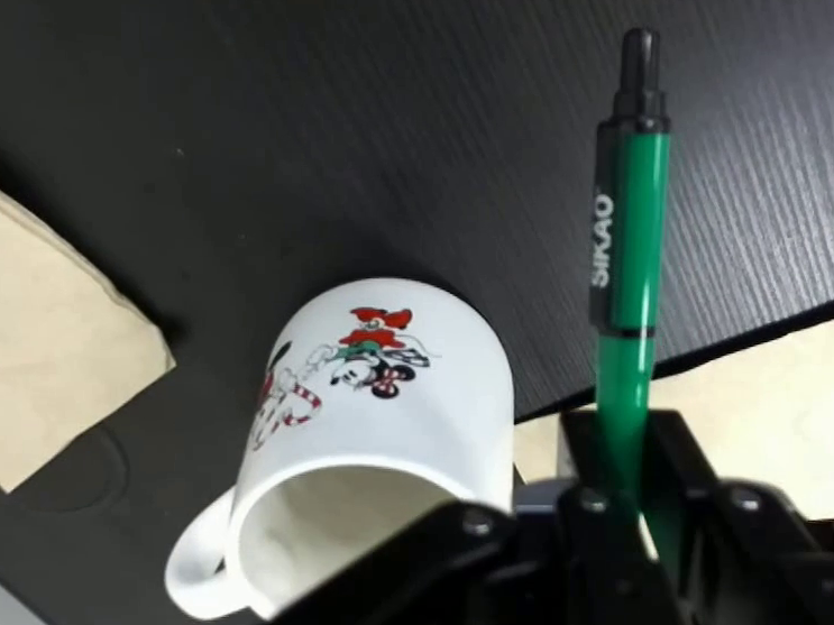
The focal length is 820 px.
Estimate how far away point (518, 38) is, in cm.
26.7
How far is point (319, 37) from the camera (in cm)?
26.7
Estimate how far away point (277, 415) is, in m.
0.263
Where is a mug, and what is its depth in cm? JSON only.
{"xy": [379, 432], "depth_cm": 24.0}
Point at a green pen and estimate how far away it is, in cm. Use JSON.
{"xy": [629, 191], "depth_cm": 14.4}
